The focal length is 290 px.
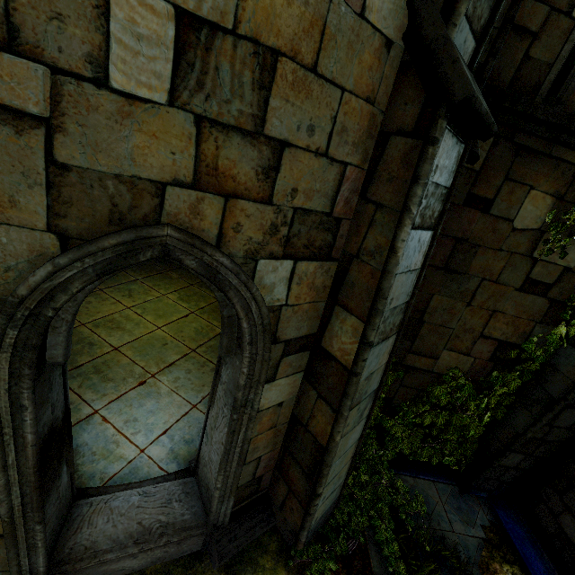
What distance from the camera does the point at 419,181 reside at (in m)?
2.17

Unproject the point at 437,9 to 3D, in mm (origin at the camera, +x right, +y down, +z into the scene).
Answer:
(1027, -1910, 1975)

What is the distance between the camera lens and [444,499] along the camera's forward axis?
16.5 ft

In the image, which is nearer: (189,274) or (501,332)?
(501,332)

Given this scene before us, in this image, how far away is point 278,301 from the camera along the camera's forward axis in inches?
103

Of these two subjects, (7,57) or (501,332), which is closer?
(7,57)

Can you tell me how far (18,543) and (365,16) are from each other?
5086 millimetres

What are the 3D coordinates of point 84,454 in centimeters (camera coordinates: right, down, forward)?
(-298, 245, 423)

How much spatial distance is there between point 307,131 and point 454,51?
1058 mm

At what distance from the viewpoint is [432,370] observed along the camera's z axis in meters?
4.88

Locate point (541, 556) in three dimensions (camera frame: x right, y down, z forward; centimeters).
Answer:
(390, 413, 442)

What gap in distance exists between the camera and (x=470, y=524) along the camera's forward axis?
4.77 m

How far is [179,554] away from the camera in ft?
12.1

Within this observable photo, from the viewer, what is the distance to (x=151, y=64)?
1507 mm

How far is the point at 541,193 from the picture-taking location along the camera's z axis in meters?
3.90

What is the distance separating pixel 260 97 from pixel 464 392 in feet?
16.5

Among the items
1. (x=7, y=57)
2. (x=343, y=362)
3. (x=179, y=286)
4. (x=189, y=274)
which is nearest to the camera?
(x=7, y=57)

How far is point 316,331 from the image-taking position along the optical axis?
3184mm

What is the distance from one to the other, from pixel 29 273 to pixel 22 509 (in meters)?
2.19

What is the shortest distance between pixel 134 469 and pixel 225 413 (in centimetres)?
232

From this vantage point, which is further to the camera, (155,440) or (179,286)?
(179,286)

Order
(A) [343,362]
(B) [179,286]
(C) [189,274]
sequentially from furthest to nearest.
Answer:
(C) [189,274] → (B) [179,286] → (A) [343,362]

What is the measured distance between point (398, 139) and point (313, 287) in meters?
1.45
